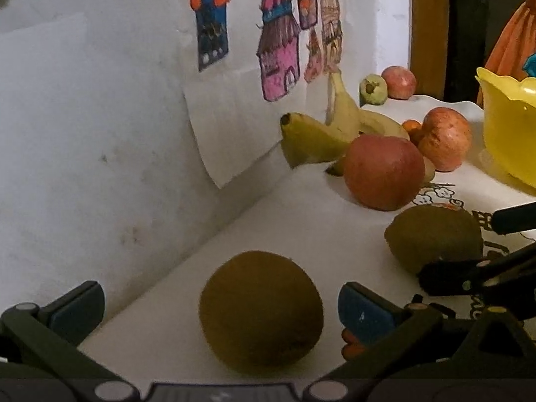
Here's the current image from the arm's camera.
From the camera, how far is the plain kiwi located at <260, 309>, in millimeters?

The camera is 145 mm from the plain kiwi located at <260, 309>.

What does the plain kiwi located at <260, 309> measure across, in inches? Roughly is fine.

It measures about 2 in.

